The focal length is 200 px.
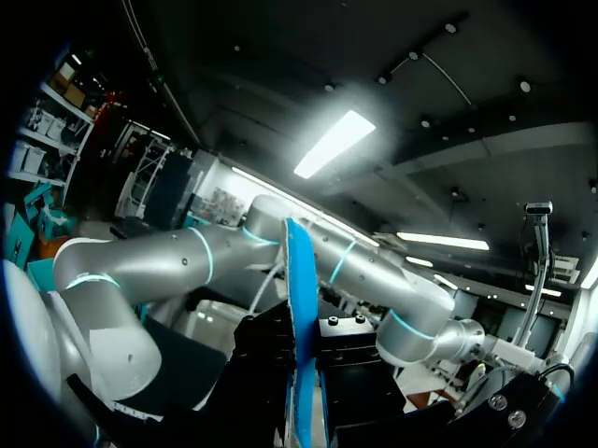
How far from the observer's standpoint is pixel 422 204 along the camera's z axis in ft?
10.615

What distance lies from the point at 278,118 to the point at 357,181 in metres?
1.755

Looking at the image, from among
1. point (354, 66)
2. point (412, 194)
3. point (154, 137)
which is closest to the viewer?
point (354, 66)

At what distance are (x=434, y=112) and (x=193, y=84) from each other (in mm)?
3911

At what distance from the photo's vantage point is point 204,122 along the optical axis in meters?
3.719

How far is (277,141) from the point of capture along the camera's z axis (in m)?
3.560

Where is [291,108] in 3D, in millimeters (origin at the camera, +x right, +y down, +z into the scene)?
(-200, -1837, 2585)

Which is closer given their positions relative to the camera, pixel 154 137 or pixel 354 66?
pixel 354 66

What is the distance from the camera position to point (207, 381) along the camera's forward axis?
43.7 centimetres

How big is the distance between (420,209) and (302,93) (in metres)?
2.979

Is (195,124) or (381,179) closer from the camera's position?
(381,179)

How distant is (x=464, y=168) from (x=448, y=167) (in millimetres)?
252

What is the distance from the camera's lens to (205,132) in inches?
160.46

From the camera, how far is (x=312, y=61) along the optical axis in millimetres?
1627

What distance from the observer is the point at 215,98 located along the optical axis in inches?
112.58

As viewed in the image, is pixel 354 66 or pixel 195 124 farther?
pixel 195 124

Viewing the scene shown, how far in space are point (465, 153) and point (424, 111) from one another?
63.1 cm

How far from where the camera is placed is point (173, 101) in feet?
8.983

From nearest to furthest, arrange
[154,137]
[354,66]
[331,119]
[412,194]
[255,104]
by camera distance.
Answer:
1. [354,66]
2. [331,119]
3. [255,104]
4. [412,194]
5. [154,137]

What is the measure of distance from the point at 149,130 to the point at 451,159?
20.070ft

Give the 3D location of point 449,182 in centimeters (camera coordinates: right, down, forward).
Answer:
(221.3, -72.8, 236.8)

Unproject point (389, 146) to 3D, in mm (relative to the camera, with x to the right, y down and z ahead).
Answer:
(1159, -1160, 2381)

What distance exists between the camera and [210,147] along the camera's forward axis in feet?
14.524
